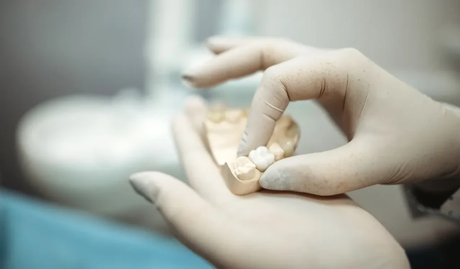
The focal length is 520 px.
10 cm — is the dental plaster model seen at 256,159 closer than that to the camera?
No

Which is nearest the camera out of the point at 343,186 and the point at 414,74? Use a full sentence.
Comparing the point at 343,186 with the point at 414,74, the nearer to the camera is the point at 343,186.

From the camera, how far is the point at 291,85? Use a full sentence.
The point at 291,85 is at a depth of 28.1 cm.

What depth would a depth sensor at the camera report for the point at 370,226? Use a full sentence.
The depth of the point at 370,226 is 26.4 cm.

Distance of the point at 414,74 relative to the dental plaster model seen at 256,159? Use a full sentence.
Measured point to point, the dental plaster model seen at 256,159 and the point at 414,74 are 11.7 cm apart.

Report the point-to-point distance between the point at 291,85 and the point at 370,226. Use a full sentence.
The real-world distance between the point at 291,85 and the point at 370,226 is approximately 8.5 cm.

